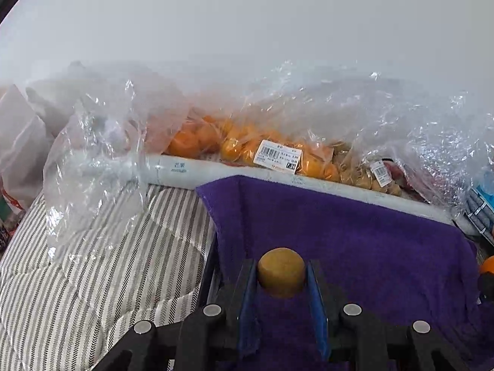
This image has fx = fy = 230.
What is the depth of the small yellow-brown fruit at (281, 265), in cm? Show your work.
Real size: about 2.6 cm
Endpoints: (281, 247), (281, 298)
Size in pixels = 298 - 247 = 51 px
Distance from the camera = focal length * real size / size in pixels = 230 * 2.6 / 51 = 11.7 cm
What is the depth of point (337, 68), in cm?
30.0
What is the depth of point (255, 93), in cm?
31.1
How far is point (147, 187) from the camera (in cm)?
23.8
